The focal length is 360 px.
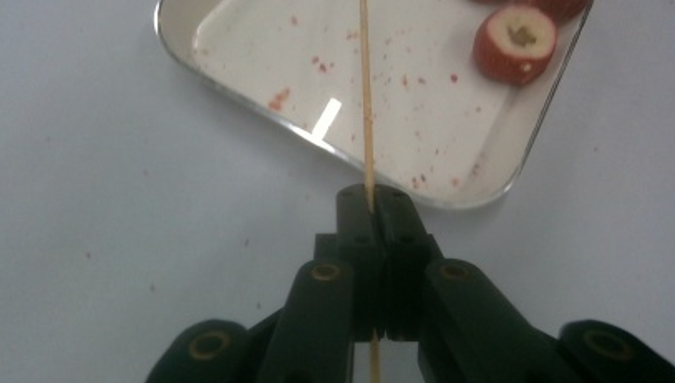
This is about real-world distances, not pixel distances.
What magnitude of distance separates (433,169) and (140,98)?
120 mm

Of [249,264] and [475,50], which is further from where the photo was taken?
[475,50]

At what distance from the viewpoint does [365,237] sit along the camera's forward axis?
3.09 inches

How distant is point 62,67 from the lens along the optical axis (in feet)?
0.474

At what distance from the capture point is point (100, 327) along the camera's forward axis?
11.6cm

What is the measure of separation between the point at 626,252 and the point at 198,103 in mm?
180

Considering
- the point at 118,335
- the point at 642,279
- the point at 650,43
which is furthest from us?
the point at 650,43

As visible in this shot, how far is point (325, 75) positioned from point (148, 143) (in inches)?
2.96

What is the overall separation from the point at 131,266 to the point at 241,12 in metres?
0.113

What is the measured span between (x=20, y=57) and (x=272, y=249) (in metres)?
0.130

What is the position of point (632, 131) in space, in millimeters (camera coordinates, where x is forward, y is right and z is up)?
(159, 131, 26)

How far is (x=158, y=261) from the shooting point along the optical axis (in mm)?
124

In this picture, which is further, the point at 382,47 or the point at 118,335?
the point at 382,47

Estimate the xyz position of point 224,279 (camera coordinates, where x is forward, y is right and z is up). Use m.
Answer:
(0.124, -0.039, -0.030)

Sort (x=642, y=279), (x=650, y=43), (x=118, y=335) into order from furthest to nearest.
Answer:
(x=650, y=43) > (x=642, y=279) > (x=118, y=335)

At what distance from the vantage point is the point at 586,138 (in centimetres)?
15.6

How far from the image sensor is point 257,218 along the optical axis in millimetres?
132

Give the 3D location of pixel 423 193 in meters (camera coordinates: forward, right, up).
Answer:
(0.138, 0.033, -0.001)

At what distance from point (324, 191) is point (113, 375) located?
9.1 centimetres

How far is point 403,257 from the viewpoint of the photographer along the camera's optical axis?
0.074 m

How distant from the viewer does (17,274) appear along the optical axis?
119mm

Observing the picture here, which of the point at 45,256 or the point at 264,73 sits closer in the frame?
the point at 45,256

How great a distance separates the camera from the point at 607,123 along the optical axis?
15.9 centimetres
